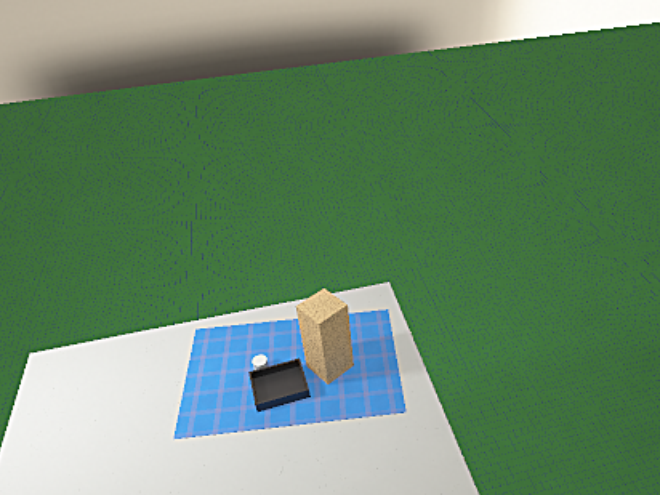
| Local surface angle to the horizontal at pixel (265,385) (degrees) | 1 |
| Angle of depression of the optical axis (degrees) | 37 |
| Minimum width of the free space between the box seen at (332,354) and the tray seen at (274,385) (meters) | 0.010 |
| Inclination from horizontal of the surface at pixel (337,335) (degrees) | 90 |
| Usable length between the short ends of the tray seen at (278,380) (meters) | 0.100 |
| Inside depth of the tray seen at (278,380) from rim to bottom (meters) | 0.020 |
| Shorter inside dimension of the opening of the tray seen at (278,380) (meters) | 0.081 |
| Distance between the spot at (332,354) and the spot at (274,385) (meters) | 0.146 |
